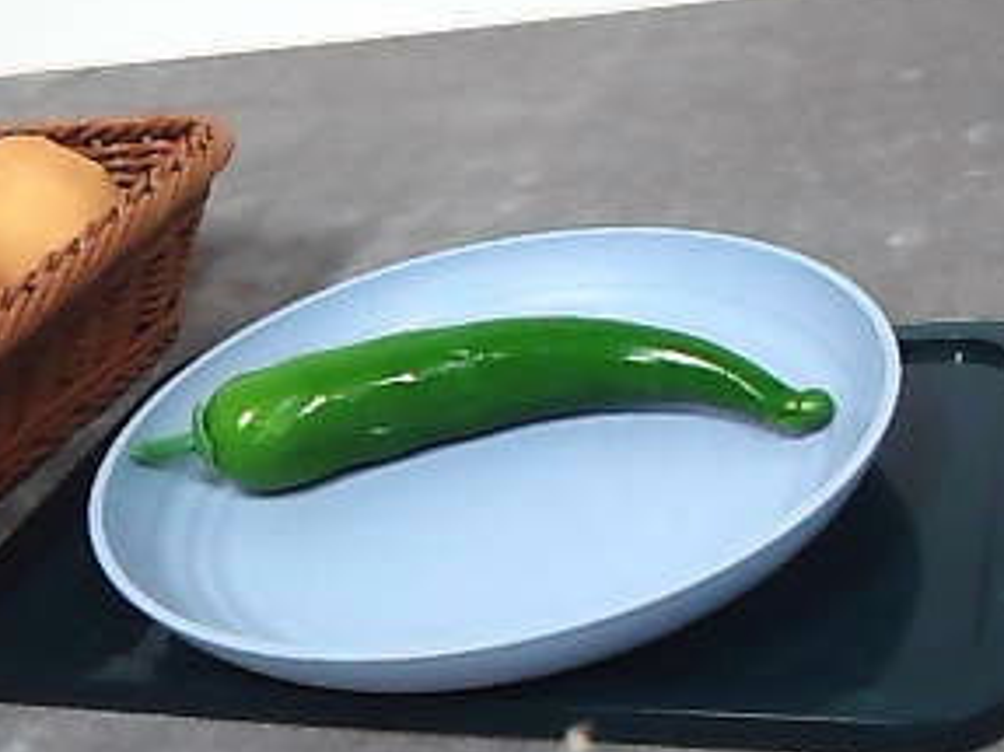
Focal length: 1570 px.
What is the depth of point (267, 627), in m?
0.368
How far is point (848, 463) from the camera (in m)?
0.337
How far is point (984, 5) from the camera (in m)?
0.666
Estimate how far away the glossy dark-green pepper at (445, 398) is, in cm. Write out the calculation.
True size ≈ 14.5 cm
Opposite edges: (194, 428), (753, 363)
Size in pixels = sqrt((753 - 194)^2 + (428 - 363)^2) = 563 px
Depth = focal length * true size / size in pixels = 1570 * 14.5 / 563 = 40.4 cm
